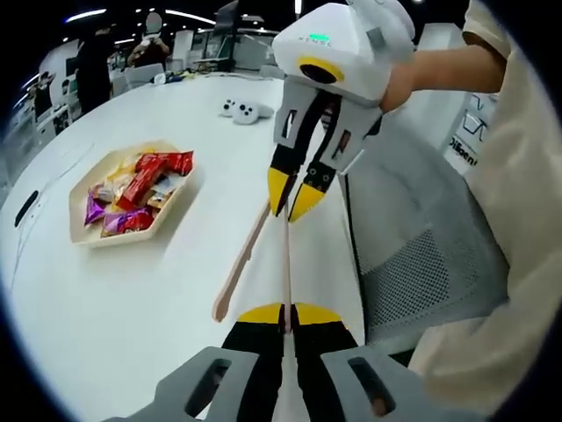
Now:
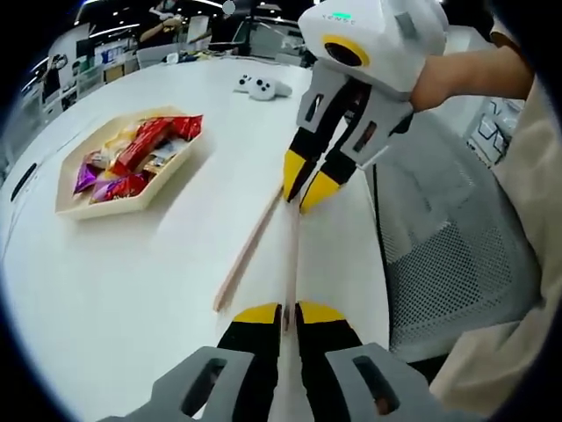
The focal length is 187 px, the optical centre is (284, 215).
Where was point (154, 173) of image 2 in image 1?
[157, 208]
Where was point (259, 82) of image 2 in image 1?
[242, 107]
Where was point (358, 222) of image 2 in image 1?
[333, 237]
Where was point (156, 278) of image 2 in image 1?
[168, 294]
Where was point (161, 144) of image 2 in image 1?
[159, 179]
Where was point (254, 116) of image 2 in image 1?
[239, 143]
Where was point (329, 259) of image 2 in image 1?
[307, 271]
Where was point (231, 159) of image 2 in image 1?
[220, 189]
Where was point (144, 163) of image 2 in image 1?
[147, 198]
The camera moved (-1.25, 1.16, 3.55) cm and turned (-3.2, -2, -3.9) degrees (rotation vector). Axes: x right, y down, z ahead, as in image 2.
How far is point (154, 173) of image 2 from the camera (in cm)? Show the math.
Same point in image 1: (157, 208)
Lens distortion: too large to triangulate
Estimated depth ≈ 14.1 cm
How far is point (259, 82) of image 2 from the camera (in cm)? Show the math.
Same point in image 1: (242, 107)
Lens distortion: too large to triangulate
Estimated depth ≈ 35.0 cm
